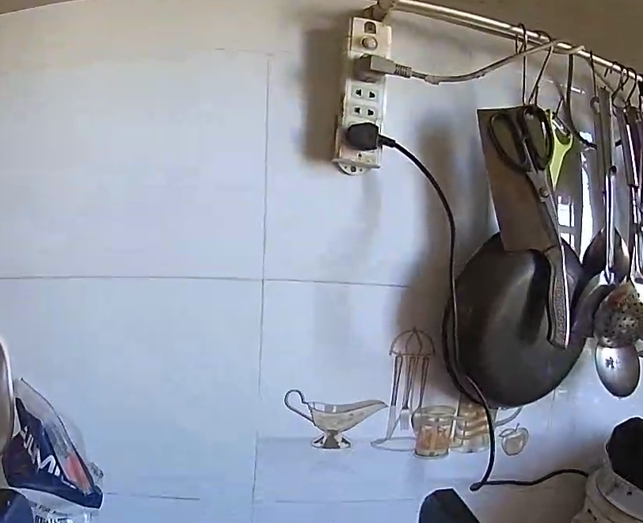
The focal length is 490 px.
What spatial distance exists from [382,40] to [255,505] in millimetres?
619

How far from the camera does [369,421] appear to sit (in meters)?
0.607

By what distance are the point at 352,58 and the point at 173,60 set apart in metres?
0.218

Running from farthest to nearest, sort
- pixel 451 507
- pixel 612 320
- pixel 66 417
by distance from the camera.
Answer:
pixel 612 320
pixel 66 417
pixel 451 507

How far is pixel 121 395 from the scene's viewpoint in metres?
0.551

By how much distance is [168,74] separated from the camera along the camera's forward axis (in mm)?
558

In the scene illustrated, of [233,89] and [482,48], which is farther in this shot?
[482,48]

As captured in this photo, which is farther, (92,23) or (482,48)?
(482,48)

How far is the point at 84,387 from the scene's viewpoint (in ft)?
1.780

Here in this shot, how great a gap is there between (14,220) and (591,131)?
0.816 metres

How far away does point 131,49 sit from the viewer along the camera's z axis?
21.61 inches

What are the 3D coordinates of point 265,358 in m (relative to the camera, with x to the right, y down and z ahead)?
(-0.068, 0.118, 0.582)

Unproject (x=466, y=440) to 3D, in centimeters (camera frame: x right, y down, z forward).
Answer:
(21.2, 24.0, 63.2)

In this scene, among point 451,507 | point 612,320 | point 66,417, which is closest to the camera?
point 451,507

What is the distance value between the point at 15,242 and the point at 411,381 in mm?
541

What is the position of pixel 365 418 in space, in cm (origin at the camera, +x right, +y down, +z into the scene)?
(6.1, 19.9, 60.6)

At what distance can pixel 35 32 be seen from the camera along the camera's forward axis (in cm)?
52.5

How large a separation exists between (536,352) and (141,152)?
54.2 centimetres

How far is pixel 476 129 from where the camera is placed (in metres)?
0.624

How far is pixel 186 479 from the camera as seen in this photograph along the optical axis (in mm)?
566

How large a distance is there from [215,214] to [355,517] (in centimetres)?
44.5

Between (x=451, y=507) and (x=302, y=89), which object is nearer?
(x=451, y=507)

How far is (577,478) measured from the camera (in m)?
0.672
